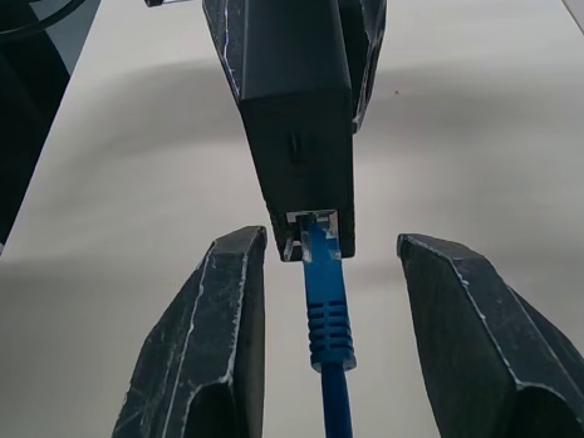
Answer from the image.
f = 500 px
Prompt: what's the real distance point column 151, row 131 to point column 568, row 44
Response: approx. 28.6cm

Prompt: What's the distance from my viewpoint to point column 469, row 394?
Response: approx. 7.0cm

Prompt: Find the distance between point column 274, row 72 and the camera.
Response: approx. 7.9cm

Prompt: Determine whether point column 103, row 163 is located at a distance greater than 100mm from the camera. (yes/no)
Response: yes

